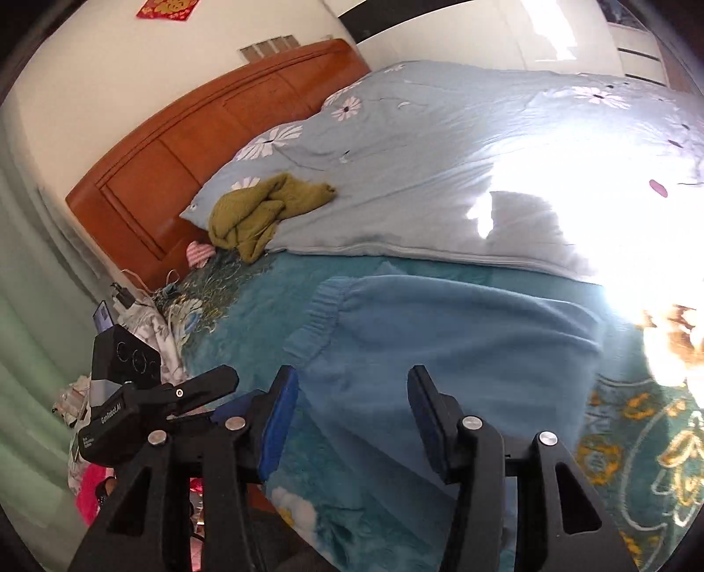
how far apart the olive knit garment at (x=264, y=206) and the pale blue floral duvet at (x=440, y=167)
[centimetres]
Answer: Roughly 43.1 cm.
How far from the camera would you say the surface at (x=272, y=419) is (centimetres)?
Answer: Roughly 8.2 cm.
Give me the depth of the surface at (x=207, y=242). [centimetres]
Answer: Roughly 82.5 cm.
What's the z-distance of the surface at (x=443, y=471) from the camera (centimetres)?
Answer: Roughly 6.6 cm.
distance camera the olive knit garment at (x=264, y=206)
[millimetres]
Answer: Roughly 624 mm.
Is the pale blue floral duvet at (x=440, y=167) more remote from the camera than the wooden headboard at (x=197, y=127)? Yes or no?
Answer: No.
